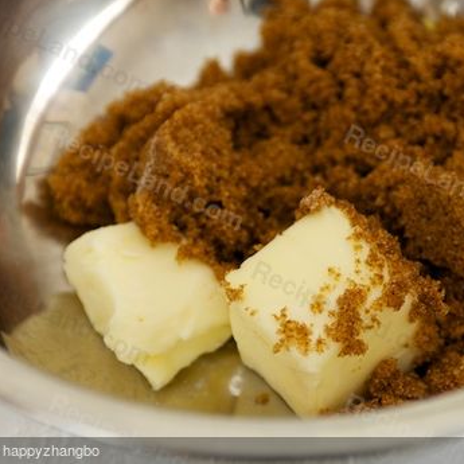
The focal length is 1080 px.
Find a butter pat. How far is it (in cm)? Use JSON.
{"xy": [326, 307], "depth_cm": 23.8}
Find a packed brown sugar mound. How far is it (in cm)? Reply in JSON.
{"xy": [367, 155], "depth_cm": 27.4}
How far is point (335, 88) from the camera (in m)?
0.282
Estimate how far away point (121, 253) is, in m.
0.262
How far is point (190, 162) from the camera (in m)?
0.263
